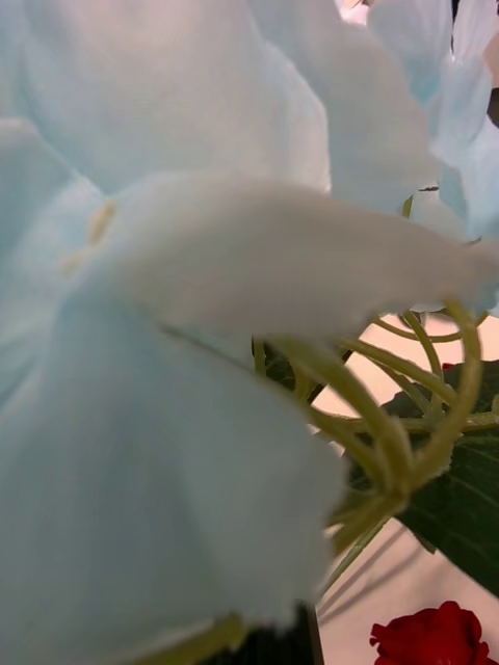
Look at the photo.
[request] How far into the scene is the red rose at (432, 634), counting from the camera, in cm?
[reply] about 28.1 centimeters
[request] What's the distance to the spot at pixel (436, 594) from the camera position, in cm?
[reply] about 34.6 centimeters
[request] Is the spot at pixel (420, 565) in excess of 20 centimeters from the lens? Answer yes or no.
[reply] yes
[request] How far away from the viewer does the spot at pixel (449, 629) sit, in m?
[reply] about 0.285 meters
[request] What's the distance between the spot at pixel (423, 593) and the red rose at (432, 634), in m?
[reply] about 0.077 meters
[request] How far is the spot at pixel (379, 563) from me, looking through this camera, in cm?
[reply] about 39.0 centimeters
